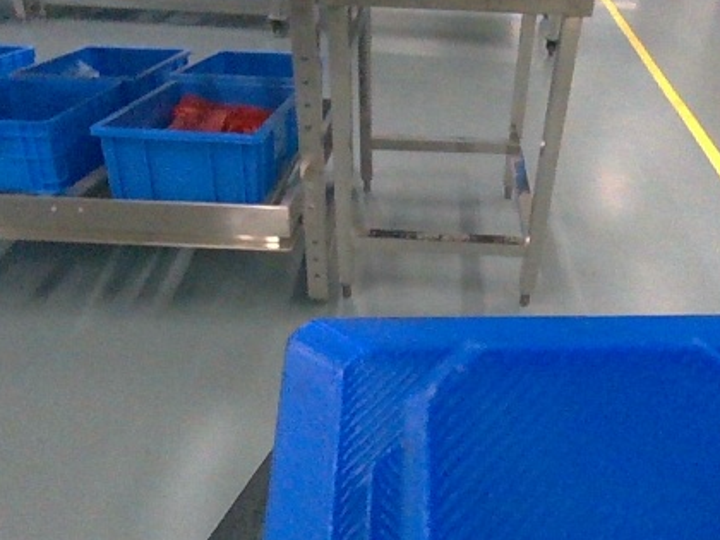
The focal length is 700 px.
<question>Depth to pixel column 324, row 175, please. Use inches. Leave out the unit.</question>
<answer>62.0</answer>
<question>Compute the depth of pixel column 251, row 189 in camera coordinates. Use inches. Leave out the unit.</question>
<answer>58.0</answer>
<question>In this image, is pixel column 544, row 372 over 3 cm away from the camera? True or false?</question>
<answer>true</answer>
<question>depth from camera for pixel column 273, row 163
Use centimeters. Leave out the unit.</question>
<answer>156.3</answer>
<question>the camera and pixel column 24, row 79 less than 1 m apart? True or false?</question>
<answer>false</answer>
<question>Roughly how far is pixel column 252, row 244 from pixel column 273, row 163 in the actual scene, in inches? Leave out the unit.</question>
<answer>7.5</answer>
